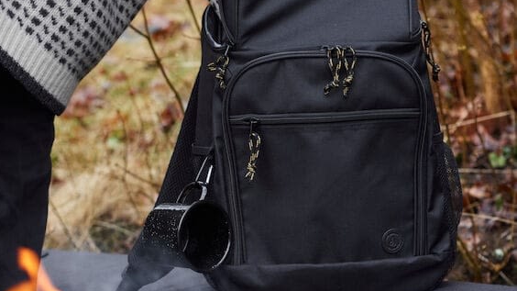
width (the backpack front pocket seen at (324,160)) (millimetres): 218
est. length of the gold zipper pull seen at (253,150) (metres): 0.07
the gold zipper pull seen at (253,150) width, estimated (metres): 0.01
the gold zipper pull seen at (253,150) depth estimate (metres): 1.63
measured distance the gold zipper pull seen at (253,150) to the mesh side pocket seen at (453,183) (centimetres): 25
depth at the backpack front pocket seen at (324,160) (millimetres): 1619
